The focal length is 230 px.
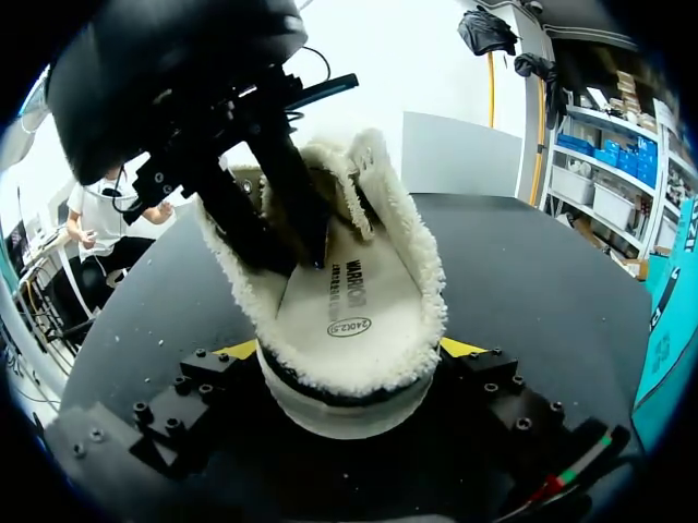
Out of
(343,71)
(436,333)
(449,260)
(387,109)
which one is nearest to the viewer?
(436,333)

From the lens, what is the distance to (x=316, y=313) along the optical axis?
0.103 meters

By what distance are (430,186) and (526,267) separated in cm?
23.9

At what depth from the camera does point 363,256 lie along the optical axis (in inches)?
5.17

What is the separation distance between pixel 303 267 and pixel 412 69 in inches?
66.39

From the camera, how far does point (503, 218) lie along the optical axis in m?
0.289

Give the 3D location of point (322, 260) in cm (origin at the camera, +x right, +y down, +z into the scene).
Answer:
(-1.8, 0.1, 13.3)

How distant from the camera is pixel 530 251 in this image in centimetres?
20.4

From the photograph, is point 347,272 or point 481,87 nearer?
point 347,272

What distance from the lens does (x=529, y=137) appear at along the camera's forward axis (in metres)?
1.384

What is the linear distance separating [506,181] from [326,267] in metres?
0.465

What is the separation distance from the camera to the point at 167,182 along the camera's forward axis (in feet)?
0.223

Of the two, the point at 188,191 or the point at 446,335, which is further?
the point at 446,335

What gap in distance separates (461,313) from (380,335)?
7.9 cm

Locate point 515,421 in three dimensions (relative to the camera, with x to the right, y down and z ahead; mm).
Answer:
(44, 44, 38)

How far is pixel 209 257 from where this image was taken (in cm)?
19.4

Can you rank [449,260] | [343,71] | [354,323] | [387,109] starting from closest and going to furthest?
1. [354,323]
2. [449,260]
3. [343,71]
4. [387,109]

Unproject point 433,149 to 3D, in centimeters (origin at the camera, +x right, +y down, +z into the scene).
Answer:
(13.4, -18.4, 33.4)

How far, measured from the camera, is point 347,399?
55mm

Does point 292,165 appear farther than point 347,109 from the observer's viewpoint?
No

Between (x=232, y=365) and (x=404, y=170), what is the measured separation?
36.0 cm

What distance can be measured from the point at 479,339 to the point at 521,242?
18.2 centimetres

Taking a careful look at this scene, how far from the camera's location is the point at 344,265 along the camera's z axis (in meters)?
0.131
